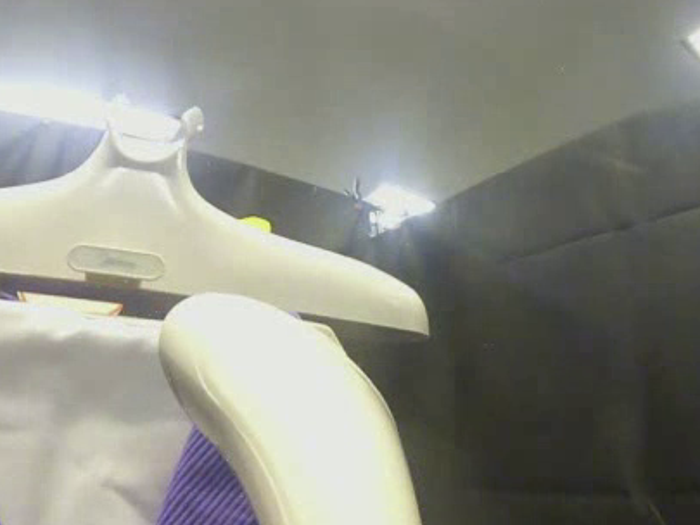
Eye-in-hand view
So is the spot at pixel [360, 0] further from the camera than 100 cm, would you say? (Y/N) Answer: Y.
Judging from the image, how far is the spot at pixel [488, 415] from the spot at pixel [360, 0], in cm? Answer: 199
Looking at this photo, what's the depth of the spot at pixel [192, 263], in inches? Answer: 11
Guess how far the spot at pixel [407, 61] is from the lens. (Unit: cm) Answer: 243
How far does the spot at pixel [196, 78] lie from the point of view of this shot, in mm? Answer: 2527
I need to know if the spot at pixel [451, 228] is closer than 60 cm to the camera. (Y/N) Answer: N.
